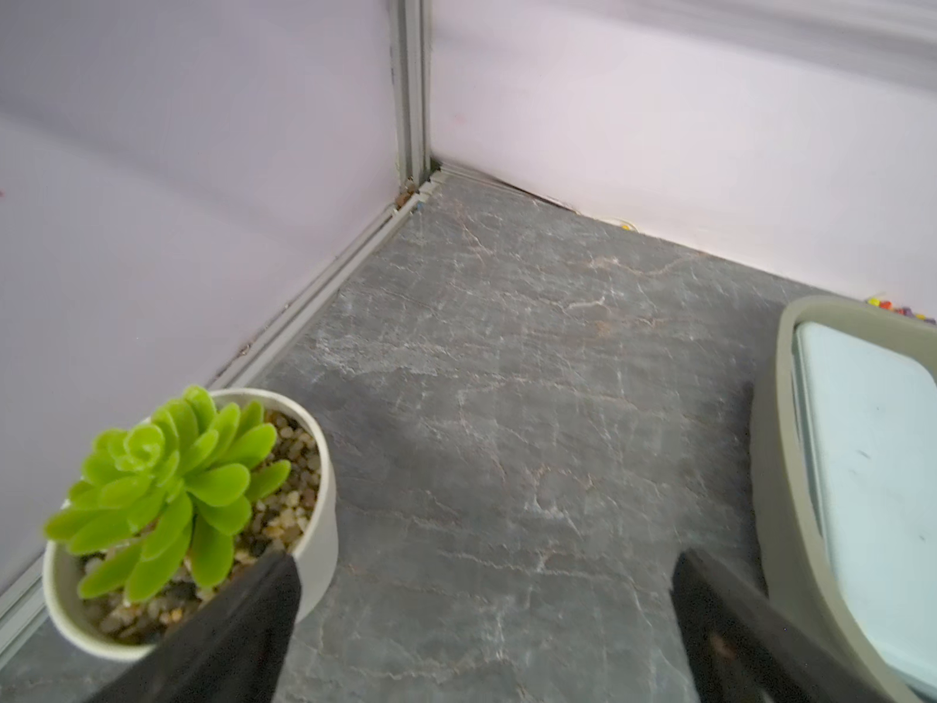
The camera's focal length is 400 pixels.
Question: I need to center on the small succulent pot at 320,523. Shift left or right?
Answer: left

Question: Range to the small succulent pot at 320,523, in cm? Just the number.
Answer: 14.9

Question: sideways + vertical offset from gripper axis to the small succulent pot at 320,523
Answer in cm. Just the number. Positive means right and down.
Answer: [-6.0, 3.5]

